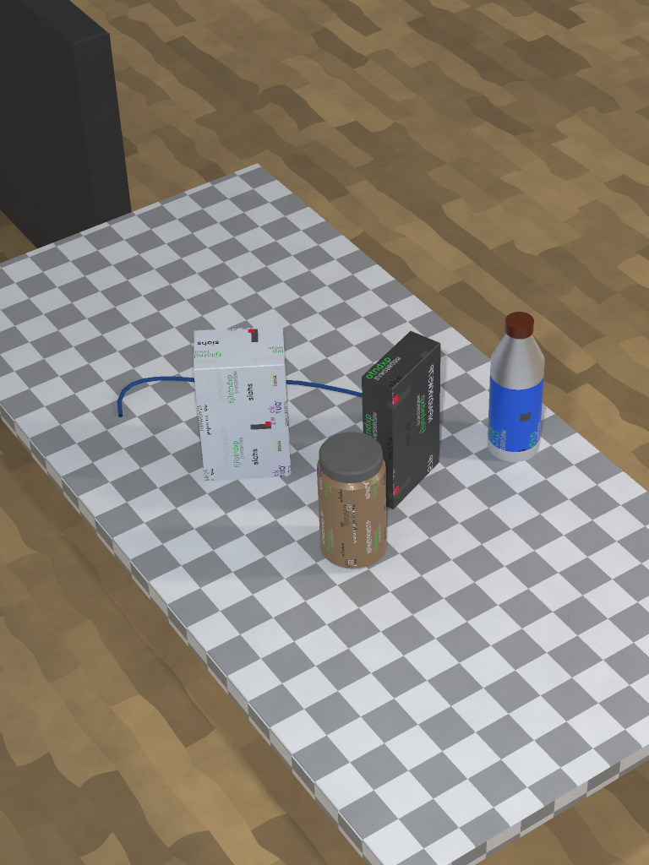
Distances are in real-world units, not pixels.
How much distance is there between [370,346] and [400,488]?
26.9cm

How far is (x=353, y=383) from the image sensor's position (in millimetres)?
2097

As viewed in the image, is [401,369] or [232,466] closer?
[401,369]

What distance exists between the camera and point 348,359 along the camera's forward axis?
83.89 inches

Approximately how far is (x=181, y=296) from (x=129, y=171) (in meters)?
1.414

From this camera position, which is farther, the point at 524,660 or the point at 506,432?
the point at 506,432

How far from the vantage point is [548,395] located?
3.038 metres

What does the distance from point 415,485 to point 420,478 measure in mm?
10

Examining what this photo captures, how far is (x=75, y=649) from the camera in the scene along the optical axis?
2.649m

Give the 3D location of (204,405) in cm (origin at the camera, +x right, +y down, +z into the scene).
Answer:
(-12.6, -2.8, 191.0)

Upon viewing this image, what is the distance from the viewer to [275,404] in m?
1.913

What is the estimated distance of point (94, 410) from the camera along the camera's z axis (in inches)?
81.74

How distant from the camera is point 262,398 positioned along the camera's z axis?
1.906 m

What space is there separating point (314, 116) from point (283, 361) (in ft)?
6.314

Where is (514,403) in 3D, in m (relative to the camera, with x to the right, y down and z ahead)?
(0.203, -0.031, 1.933)

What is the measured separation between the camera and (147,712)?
2.555 m
